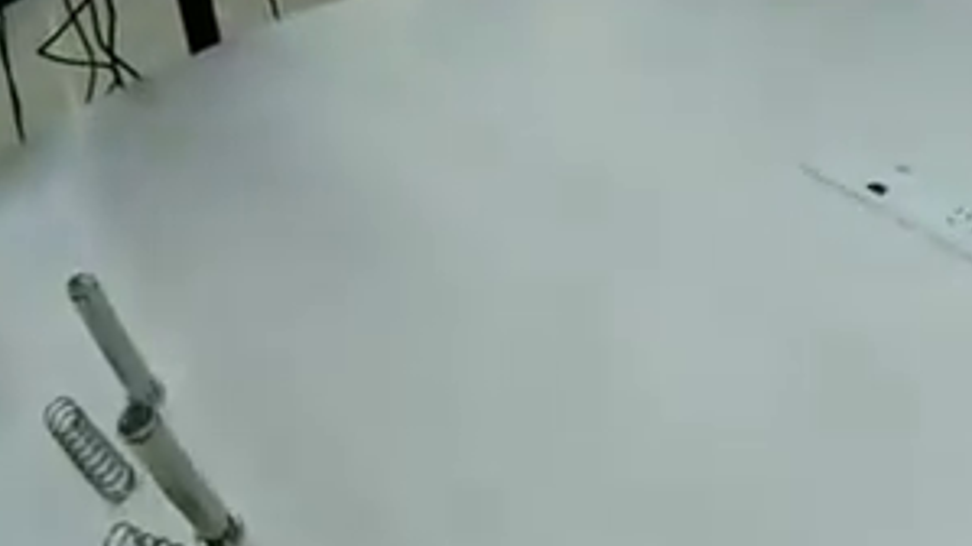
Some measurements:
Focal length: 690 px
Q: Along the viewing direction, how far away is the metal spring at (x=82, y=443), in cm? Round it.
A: The image puts the metal spring at (x=82, y=443) at a depth of 20 cm.
